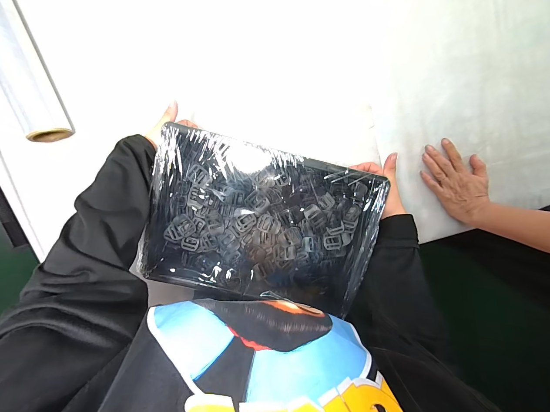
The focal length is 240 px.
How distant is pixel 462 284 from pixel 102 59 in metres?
1.164

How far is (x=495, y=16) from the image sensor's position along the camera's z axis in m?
0.439

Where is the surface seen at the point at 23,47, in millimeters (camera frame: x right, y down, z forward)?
(-415, -262, 399)

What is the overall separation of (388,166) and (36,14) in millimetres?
674

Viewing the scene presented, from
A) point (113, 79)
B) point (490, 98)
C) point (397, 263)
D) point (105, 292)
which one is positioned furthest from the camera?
point (113, 79)

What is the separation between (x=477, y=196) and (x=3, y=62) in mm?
846

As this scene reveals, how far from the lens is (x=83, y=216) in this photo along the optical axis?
0.274m

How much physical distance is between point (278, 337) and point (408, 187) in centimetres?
41.4

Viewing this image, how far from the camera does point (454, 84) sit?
0.457 metres

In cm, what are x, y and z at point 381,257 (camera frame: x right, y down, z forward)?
(15.6, 7.6, 35.2)

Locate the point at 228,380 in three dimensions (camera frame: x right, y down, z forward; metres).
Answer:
(-0.033, 0.123, 0.169)

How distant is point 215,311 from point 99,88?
61.7 cm

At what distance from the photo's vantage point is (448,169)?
0.463 m

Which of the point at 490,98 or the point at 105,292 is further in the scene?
the point at 490,98

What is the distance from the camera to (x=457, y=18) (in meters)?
0.434

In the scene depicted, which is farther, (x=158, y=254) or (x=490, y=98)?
(x=490, y=98)

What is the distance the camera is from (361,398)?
0.586 feet

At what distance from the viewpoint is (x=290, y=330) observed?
0.723ft

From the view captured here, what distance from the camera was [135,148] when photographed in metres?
0.323

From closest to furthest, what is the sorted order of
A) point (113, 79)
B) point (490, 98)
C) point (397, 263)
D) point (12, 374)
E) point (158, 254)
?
point (12, 374) → point (397, 263) → point (158, 254) → point (490, 98) → point (113, 79)

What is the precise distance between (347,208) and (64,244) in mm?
371

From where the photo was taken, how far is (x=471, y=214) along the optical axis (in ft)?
1.518

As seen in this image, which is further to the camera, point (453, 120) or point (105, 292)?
point (453, 120)
